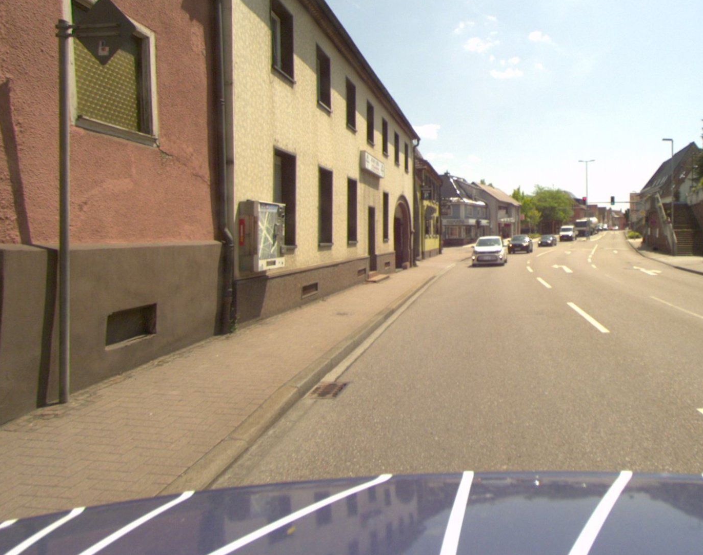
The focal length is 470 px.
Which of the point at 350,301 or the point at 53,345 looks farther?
the point at 350,301

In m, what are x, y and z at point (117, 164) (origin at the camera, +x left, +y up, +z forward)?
(2.20, 1.16, 5.34)

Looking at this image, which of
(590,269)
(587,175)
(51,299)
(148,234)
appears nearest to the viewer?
(51,299)

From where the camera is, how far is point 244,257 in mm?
7224

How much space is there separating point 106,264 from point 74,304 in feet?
1.66

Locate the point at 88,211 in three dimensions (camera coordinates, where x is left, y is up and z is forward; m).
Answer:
(2.28, 0.63, 5.01)

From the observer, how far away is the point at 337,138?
11.3 m

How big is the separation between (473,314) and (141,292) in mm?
5909

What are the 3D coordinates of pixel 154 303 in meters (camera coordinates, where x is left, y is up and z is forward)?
(1.96, -0.24, 5.73)

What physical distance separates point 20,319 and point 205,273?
2.44m

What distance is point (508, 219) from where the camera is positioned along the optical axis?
7400 centimetres

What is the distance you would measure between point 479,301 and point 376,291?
9.59 ft

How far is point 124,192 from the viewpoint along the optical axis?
5407 millimetres

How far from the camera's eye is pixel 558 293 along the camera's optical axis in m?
11.2

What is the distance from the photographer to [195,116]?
6.57 m

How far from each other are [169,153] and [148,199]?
70 cm

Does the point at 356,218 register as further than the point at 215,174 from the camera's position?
Yes

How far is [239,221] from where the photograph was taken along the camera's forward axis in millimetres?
7117

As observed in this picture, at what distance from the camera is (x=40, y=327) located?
4.42 meters

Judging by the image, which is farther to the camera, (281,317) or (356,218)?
(356,218)

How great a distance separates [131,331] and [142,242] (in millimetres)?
933

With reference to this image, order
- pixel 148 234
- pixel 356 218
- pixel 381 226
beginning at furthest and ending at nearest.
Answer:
1. pixel 381 226
2. pixel 356 218
3. pixel 148 234

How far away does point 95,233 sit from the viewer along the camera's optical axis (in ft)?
16.6
